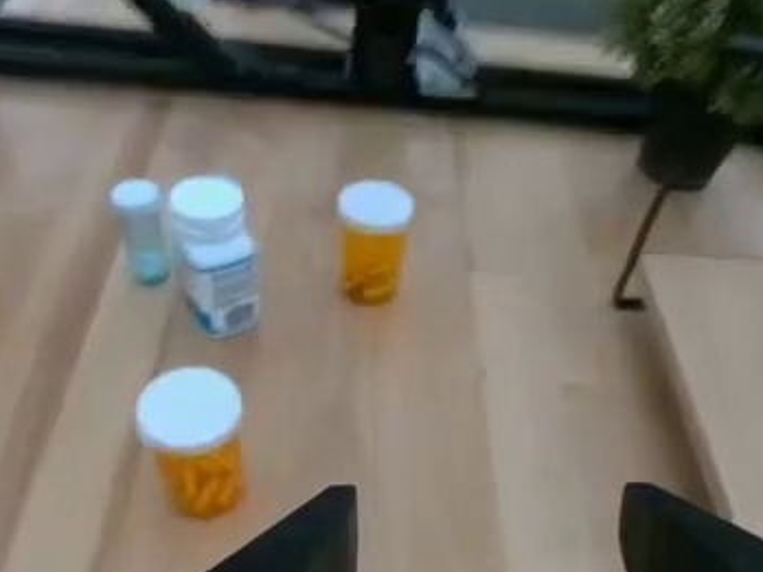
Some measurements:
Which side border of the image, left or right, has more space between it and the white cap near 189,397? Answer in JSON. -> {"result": "right"}
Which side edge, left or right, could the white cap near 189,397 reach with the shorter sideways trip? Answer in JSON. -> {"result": "left"}
